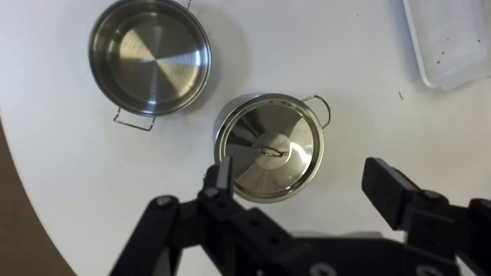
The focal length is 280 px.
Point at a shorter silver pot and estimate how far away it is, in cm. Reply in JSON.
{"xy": [268, 133], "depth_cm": 23.9}
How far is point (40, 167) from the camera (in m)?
0.276
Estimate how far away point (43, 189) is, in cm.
28.1
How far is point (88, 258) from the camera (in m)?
0.306
